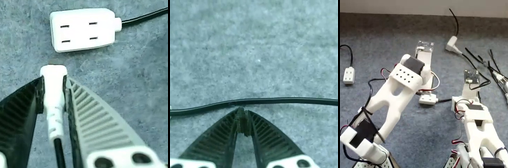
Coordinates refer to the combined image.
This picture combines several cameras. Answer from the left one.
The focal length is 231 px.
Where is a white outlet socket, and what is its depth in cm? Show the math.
Pixel: (83, 29)
Edges: (50, 32), (121, 25)
Size in the image = √((121 − 50)² + (32 − 25)²) = 71 px
Actual size ≈ 6.0 cm
Distance = focal length × actual size / size in the image = 231 × 6.0 / 71 = 19.5 cm
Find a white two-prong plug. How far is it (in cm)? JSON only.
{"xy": [53, 83], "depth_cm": 13.6}
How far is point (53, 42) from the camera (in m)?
0.19
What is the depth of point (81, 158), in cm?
7.8
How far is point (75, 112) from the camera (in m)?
0.10
